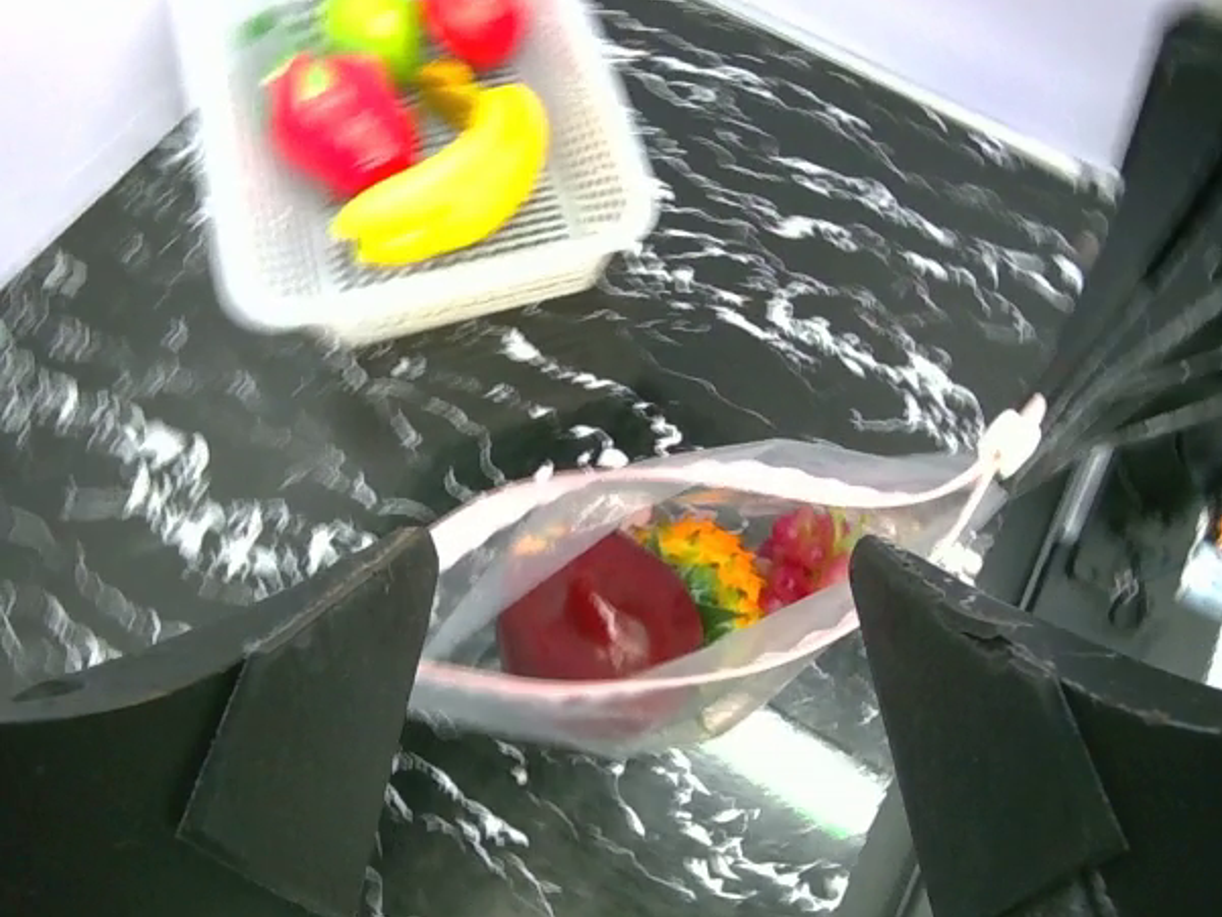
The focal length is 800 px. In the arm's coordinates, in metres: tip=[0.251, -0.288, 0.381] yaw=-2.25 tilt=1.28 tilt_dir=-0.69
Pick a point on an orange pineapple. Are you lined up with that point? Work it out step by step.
Orange pineapple: pixel (706, 556)
Going straight down, the gripper lands at: (613, 729)
Gap right in the picture: about 0.047 m
Gap up in the picture: about 0.084 m
Picture right, in the arm's axes = (cos(yaw), sin(yaw)) = (cos(-2.25), sin(-2.25)) = (-0.628, -0.778)
Picture up, in the arm's axes = (-sin(yaw), cos(yaw)) = (0.778, -0.628)
Move = gap right * picture right + gap up * picture up = 0.047 * (-0.628, -0.778) + 0.084 * (0.778, -0.628) = (0.036, -0.089) m
Target = tip + move = (0.251, -0.288) + (0.036, -0.089) = (0.287, -0.377) m
Length of the move = sqrt(0.036^2 + (-0.089)^2) = 0.096 m
Lined up (within 0.02 m)? 0.096 >= 0.02, so no
